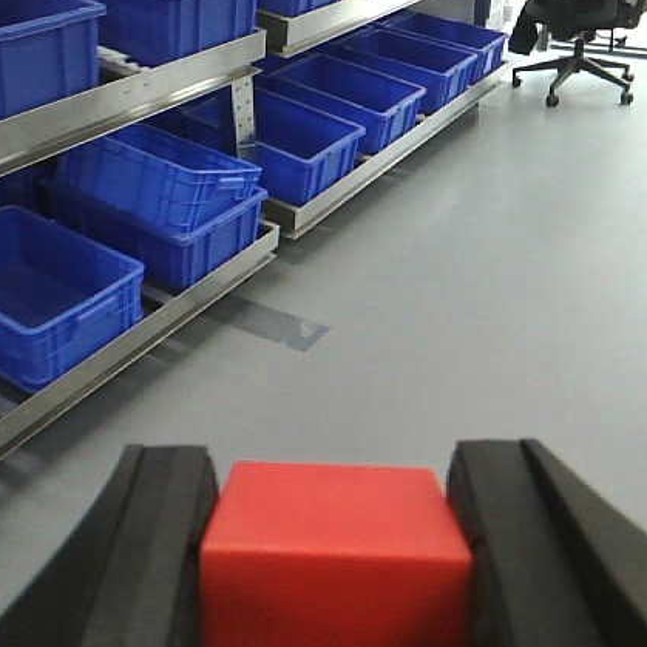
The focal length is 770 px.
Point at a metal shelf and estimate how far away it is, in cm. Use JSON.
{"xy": [65, 122], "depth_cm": 143.6}
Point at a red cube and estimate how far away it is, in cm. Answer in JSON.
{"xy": [338, 565], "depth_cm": 9.4}
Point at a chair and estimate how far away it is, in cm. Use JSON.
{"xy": [584, 5], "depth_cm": 352.9}
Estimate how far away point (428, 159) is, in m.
3.140
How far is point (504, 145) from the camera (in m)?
3.234
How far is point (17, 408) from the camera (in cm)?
147.8
